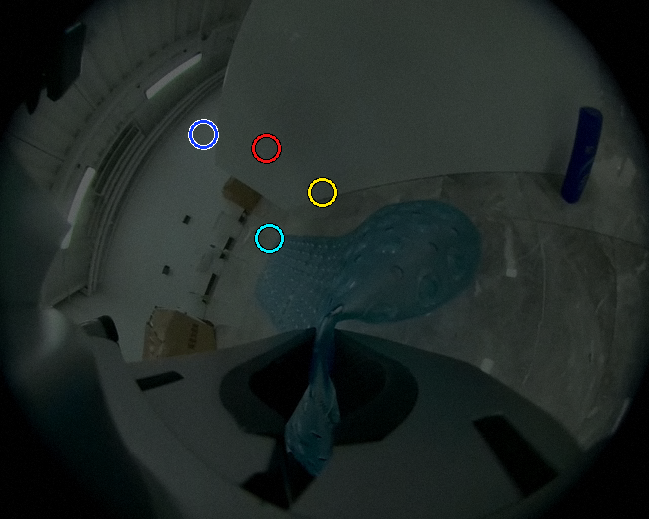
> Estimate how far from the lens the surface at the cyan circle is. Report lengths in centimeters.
103.4 centimetres.
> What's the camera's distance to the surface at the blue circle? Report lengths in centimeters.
222.4 centimetres.
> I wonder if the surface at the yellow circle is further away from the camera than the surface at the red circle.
Yes.
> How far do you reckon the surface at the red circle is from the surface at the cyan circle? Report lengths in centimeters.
63.1 centimetres.
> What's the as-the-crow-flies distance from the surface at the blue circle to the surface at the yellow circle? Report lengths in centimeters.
381.3 centimetres.
